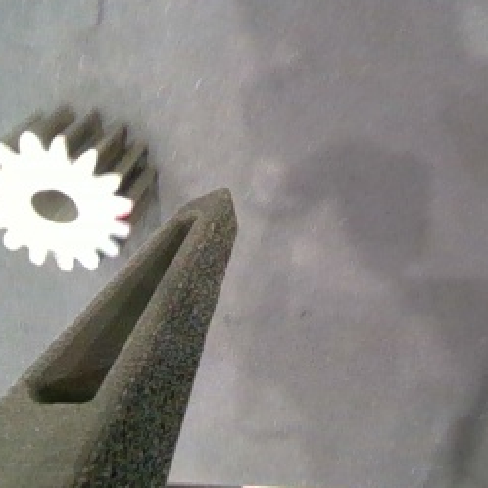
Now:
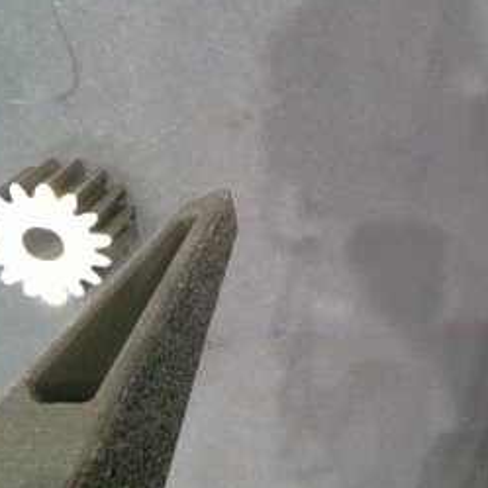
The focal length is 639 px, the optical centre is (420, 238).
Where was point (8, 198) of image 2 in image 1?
[15, 150]
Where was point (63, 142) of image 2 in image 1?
[80, 87]
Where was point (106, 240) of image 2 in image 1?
[128, 205]
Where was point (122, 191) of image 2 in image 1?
[144, 149]
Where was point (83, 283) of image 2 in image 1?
[98, 252]
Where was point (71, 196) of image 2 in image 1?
[91, 155]
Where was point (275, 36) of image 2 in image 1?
out of view
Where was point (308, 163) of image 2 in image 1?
[357, 132]
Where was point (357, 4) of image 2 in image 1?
out of view
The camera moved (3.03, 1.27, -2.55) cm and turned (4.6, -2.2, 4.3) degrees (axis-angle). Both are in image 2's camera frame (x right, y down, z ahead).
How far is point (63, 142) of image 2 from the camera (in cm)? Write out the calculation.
Match in image 1: (80, 87)
Lens distortion: small
Corrected for the turn = (80, 87) rotated by (-4.6, 2.2, -4.3) degrees = (107, 167)
Disparity in x = 107 - 63 = 44 px
Pixels from centre = 107 - 420 = -313 px
Depth = (focal length * move right - pixels from centre * move ahead) / disparity = (639 * 3.03 - (-313) * (-2.55)) / 44 = (1936.17 - 798.15) / 44 = 1138.02 / 44 = 25.9 cm
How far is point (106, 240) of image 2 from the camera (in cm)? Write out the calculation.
Match in image 1: (128, 205)
Lens distortion: small
Corrected for the turn = (128, 205) rotated by (-4.6, 2.2, -4.3) degrees = (157, 277)
Disparity in x = 157 - 106 = 51 px
Pixels from centre = 157 - 420 = -263 px
Depth = (focal length * move right - pixels from centre * move ahead) / disparity = (639 * 3.03 - (-263) * (-2.55)) / 51 = (1936.17 - 670.65) / 51 = 1265.52 / 51 = 24.8 cm
